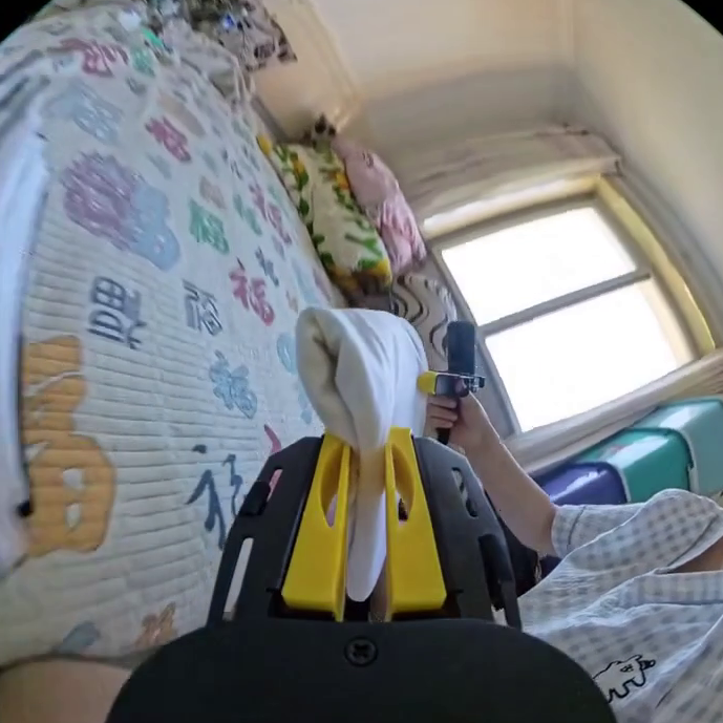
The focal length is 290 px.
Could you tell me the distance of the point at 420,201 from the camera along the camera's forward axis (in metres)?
1.886

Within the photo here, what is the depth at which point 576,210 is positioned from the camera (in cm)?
186.5

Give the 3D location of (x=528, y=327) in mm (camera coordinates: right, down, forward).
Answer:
(1087, -258, 1768)

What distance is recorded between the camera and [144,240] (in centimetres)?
30.6

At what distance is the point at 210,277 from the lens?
426 mm

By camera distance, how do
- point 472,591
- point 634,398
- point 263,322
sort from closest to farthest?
point 472,591, point 263,322, point 634,398

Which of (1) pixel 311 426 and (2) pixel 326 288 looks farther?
(2) pixel 326 288

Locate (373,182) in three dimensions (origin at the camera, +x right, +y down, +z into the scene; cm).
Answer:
(5.4, -97.8, 146.8)

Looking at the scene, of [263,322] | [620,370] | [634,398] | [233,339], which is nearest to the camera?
[233,339]

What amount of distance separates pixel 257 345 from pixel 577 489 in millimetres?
1072

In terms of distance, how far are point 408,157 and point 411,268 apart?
36.83 inches

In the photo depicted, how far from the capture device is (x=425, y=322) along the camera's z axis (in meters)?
1.241

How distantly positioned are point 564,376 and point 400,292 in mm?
1193

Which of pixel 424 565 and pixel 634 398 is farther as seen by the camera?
pixel 634 398

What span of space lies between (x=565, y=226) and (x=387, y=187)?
1.461 m

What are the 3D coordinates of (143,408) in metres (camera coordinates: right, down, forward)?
(-0.209, 0.035, 0.235)

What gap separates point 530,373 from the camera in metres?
1.681

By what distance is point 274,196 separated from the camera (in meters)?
0.972

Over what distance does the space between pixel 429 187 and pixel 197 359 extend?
2064mm

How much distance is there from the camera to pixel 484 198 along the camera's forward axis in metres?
1.829

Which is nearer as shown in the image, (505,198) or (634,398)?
(634,398)

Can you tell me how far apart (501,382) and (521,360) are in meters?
0.295

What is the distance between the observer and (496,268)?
194.5 cm
